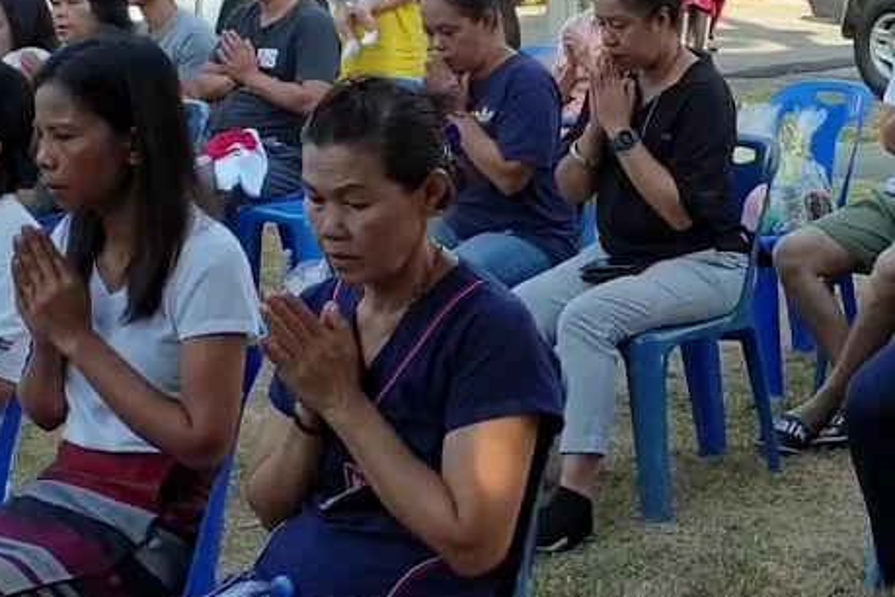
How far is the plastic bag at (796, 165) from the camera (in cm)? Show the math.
Edge pixels: (811, 111), (789, 232)
Physical size ≈ 38.5 cm
Size in pixels = √((811 - 789)² + (232 - 111)²) = 123 px
Focal length ≈ 2200 px
Depth = focal length · physical size / size in pixels = 2200 · 38.5 / 123 = 688.6 cm
